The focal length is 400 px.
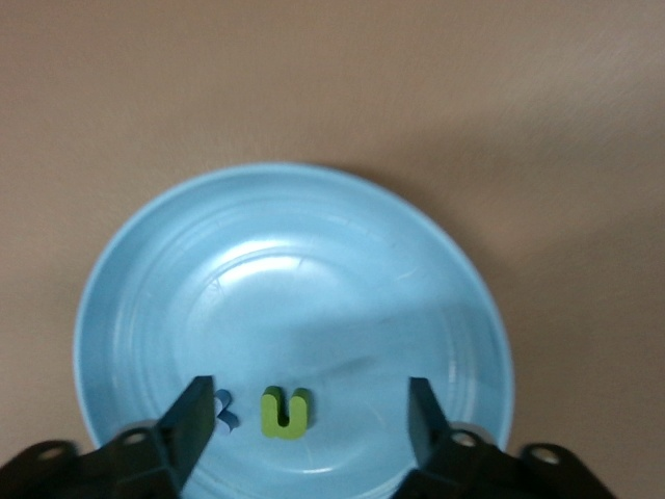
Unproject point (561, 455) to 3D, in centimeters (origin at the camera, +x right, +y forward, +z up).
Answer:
(5.6, 9.9, -5.0)

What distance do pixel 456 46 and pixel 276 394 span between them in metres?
0.18

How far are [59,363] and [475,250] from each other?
229 mm

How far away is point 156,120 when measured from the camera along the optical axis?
7.57 inches

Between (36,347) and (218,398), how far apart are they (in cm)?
11.1

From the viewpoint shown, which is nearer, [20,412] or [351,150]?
[351,150]

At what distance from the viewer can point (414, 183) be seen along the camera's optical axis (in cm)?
18.2

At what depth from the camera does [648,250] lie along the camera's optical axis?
17.5 cm

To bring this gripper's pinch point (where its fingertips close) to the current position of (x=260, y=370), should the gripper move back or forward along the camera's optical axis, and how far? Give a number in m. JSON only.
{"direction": "forward", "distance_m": 0.037}

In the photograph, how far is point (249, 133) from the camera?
18.8cm

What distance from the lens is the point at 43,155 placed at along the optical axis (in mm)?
202

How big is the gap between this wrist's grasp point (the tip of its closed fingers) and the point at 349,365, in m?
0.04

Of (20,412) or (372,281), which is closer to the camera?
(372,281)

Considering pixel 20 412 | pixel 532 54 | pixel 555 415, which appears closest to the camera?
pixel 532 54

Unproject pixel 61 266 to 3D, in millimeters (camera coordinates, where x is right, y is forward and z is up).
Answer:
(-145, 212, -7)

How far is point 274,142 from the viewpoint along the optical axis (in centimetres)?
18.7

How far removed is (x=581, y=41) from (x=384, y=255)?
0.393 ft

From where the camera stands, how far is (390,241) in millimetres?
176

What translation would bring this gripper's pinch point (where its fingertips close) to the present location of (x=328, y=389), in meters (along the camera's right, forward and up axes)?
(0.007, 0.034, -0.004)

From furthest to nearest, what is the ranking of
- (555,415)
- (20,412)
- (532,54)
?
(20,412) → (555,415) → (532,54)

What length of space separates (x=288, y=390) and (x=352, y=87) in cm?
14.7

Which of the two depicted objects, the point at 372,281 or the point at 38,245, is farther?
the point at 38,245

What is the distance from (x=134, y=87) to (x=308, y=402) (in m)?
0.17

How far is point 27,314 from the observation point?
0.22 meters

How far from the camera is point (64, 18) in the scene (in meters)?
0.19

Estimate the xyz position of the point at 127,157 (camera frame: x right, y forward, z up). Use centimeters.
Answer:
(-10.3, 19.7, 4.8)

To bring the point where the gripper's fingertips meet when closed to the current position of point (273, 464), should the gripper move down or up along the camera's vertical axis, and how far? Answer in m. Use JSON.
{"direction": "down", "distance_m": 0.048}
